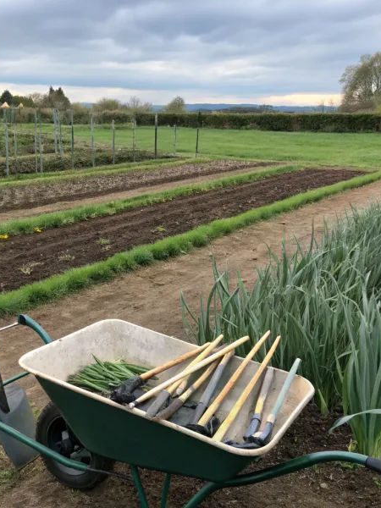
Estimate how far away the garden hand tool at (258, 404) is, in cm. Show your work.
Edges: (271, 367), (247, 439)
True span across the line of sight: about 30.5 cm
Span in pixels = sqrt((271 - 247)^2 + (439 - 367)^2) = 76 px
Focal length: about 520 px
Distance = focal length * true span / span in pixels = 520 * 30.5 / 76 = 208.7 cm
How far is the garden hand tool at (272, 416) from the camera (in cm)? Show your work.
Edges: (301, 360), (254, 442)
True span across the line of sight: about 35.6 cm
Span in pixels = sqrt((301 - 254)^2 + (442 - 360)^2) = 95 px
Distance = focal length * true span / span in pixels = 520 * 35.6 / 95 = 194.9 cm
